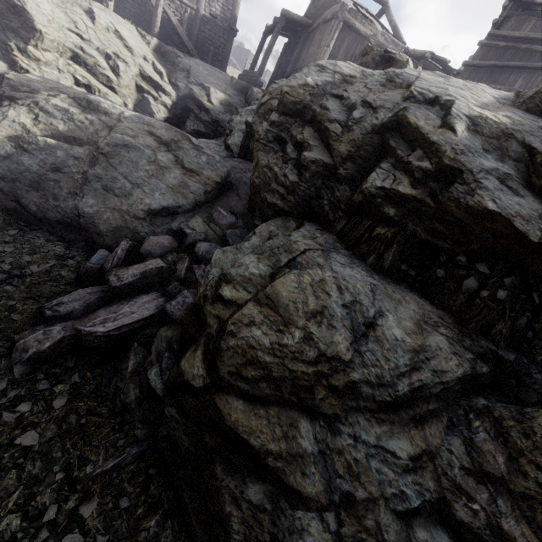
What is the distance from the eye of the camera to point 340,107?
5.43 meters

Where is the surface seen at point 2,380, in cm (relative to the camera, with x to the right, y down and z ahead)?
(-361, 147, 364)

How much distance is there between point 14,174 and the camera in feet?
20.5

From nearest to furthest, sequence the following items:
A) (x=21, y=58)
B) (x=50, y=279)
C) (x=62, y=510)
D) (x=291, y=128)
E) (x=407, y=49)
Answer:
(x=62, y=510), (x=50, y=279), (x=291, y=128), (x=21, y=58), (x=407, y=49)

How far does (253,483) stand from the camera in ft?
9.20

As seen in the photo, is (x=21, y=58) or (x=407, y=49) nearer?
(x=21, y=58)

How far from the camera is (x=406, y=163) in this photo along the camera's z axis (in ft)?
13.4

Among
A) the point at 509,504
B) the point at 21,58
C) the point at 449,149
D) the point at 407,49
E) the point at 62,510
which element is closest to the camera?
the point at 509,504

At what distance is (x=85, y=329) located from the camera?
4.06 metres

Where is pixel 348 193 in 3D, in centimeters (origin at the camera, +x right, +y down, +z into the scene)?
(142, -142, 495)

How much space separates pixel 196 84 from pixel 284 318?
56.3 ft

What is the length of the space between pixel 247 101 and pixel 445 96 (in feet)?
47.9

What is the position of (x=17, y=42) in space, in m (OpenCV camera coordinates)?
(-9.29, -8.36, 9.92)

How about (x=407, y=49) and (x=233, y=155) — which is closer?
(x=233, y=155)

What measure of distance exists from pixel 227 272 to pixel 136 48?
15.8 metres

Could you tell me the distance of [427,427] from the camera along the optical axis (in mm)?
3016

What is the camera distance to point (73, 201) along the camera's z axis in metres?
6.36

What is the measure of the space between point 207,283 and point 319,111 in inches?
169

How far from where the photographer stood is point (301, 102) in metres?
5.95

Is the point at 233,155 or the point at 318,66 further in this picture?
the point at 233,155

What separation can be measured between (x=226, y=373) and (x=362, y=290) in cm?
192

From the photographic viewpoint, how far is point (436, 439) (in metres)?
2.98

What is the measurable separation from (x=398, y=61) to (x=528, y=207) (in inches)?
217
